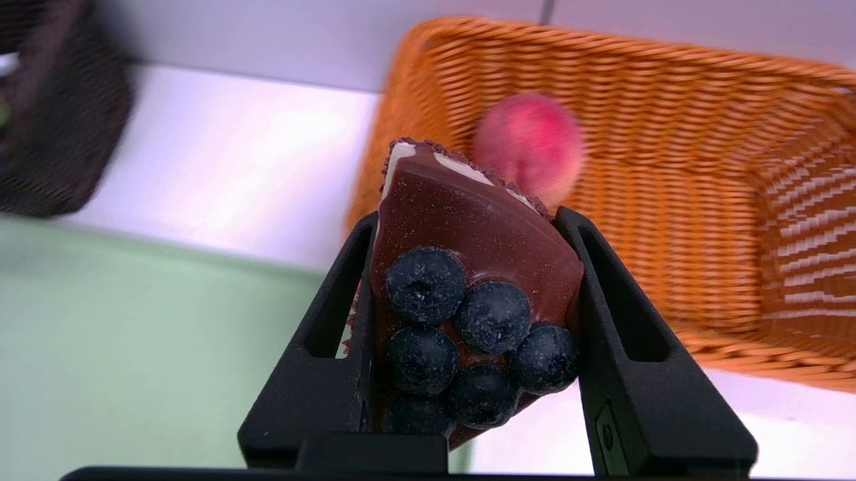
Where in 3D space is the cake slice, relative to the camera? Use the camera axes x right, y down, z forward and give the answer in cm. Answer: (0.9, 0.5, 8.2)
Output the position of the peach relative to the camera: x, y, z in cm, axes x right, y down, z forward. Answer: (5.4, -5.7, 24.7)
